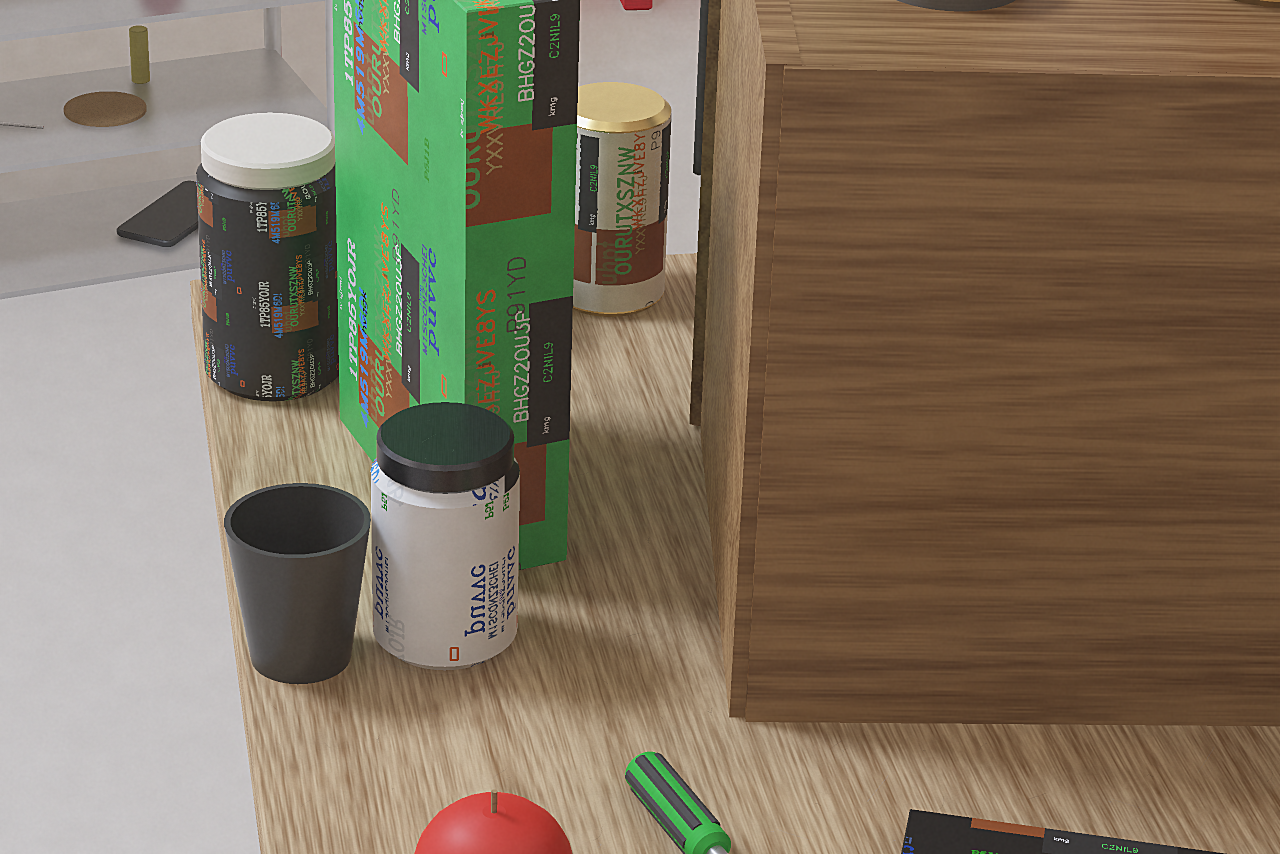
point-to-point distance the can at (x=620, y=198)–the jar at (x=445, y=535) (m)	0.4
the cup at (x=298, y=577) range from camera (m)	1.4
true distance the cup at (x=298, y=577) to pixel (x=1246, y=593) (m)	0.4
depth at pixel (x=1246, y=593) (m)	1.4
